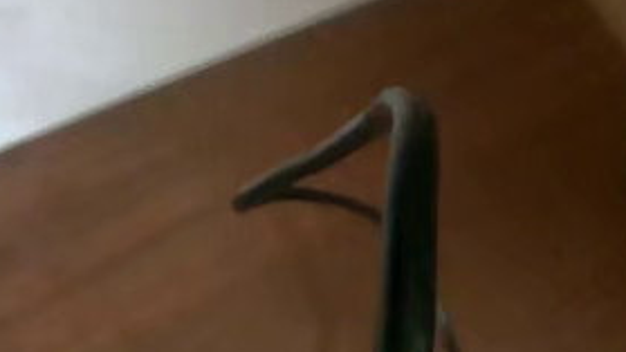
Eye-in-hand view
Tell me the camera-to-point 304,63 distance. Looks like 542 mm.
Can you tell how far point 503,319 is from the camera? 469 mm or so.
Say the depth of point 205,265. It's roughly 478 mm from the lens.
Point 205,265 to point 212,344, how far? They're about 50 mm apart.
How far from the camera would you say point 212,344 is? It's 458 mm away.
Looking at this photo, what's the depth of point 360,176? About 508 mm.
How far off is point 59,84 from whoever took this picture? 475 mm from the camera.
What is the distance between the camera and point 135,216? 490 mm, roughly.
